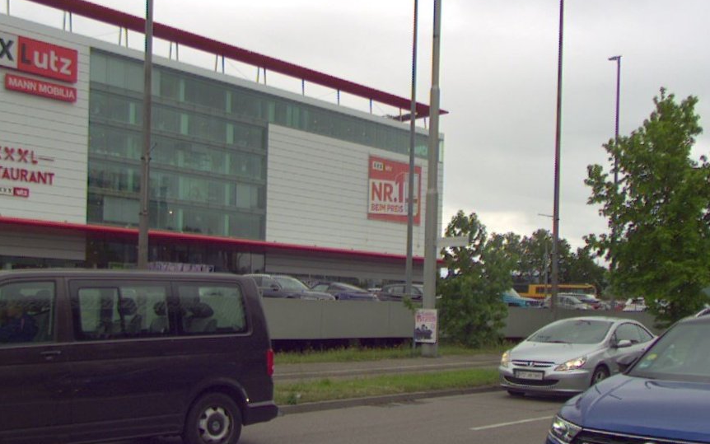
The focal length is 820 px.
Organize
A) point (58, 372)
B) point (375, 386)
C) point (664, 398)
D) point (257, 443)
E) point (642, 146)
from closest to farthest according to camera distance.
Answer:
point (664, 398), point (58, 372), point (257, 443), point (375, 386), point (642, 146)

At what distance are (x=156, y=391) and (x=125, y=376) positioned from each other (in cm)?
42

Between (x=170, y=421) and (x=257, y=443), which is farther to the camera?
(x=257, y=443)

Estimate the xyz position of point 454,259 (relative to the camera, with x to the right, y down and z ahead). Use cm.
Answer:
(302, 117, 2617)

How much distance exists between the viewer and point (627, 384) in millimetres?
5688

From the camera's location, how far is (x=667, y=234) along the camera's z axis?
117ft

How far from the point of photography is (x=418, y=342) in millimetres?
24876

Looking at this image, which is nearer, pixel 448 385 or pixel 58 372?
pixel 58 372

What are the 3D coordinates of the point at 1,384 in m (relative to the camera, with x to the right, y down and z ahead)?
(-3.14, 1.37, 6.86)

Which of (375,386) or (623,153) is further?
(623,153)

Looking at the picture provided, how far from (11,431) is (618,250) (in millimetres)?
33412

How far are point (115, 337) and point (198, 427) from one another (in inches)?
51.3

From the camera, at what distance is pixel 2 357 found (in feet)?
22.6

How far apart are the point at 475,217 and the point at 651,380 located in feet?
68.1

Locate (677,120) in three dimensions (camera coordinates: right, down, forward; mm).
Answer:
(13554, -4015, 37648)

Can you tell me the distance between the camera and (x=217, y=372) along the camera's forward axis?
840 centimetres

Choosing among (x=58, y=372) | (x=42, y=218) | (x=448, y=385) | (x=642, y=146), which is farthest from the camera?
(x=42, y=218)

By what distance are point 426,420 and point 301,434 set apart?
212 centimetres

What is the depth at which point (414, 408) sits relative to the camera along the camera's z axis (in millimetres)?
12605

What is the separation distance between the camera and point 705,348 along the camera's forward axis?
22.7 feet

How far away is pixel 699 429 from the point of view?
4.70 meters

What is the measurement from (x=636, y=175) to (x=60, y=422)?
110 feet

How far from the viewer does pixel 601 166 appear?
121 ft
